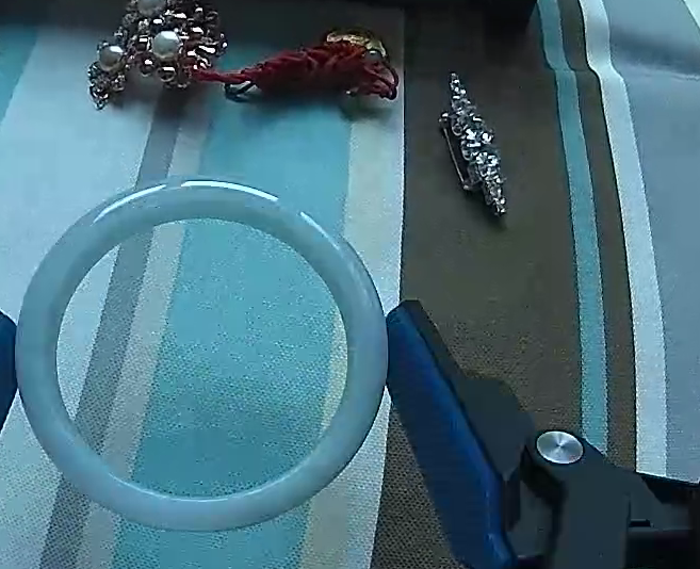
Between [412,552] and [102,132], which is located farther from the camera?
[102,132]

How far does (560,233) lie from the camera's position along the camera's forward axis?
0.593 ft

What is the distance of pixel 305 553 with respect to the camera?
0.468 ft

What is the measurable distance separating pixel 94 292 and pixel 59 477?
50mm

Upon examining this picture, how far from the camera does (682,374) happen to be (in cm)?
16.8

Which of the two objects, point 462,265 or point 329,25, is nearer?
point 462,265

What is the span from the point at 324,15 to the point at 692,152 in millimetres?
134

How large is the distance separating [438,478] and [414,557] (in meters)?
0.057

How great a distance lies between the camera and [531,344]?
0.167 metres

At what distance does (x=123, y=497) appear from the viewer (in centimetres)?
10.7

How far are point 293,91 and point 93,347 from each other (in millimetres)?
96

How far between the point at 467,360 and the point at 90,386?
94 millimetres

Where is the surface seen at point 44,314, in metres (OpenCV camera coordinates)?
(-0.055, 0.007, 0.110)

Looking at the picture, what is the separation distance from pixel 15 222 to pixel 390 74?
0.120 m

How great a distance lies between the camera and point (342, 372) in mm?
161

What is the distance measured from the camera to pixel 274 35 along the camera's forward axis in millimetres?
198

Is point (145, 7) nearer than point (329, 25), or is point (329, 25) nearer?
point (145, 7)

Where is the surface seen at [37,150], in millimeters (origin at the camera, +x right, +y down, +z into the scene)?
(-92, -38, 174)

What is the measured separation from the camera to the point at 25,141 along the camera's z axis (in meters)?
0.175

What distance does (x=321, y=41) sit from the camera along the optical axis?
19.8 centimetres

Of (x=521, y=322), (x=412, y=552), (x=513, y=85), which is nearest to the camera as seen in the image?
(x=412, y=552)

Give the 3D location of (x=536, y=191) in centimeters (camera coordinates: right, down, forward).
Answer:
(5.5, -2.5, 18.5)

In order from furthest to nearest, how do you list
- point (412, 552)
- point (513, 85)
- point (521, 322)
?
point (513, 85) → point (521, 322) → point (412, 552)
